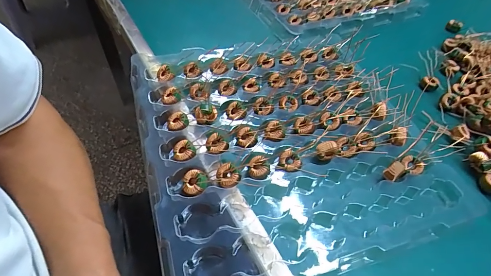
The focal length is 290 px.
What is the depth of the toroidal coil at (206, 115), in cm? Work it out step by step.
Edges: (193, 114), (218, 114)
Actual span ≈ 2.6 cm
Span in the image = 218 − 193 = 25 px
Depth = focal length × actual span / span in the image = 290 × 2.6 / 25 = 30.2 cm
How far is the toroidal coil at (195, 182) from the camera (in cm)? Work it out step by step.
Edges: (194, 168), (194, 196)
Actual span ≈ 2.4 cm
Span in the image = 196 − 168 = 28 px
Depth = focal length × actual span / span in the image = 290 × 2.4 / 28 = 24.9 cm
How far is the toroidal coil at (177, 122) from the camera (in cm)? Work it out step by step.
Edges: (166, 122), (189, 122)
Actual span ≈ 2.3 cm
Span in the image = 189 − 166 = 23 px
Depth = focal length × actual span / span in the image = 290 × 2.3 / 23 = 29.0 cm
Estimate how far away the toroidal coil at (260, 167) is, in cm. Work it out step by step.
Edges: (258, 155), (258, 179)
Actual span ≈ 2.4 cm
Span in the image = 179 − 155 = 24 px
Depth = focal length × actual span / span in the image = 290 × 2.4 / 24 = 29.0 cm
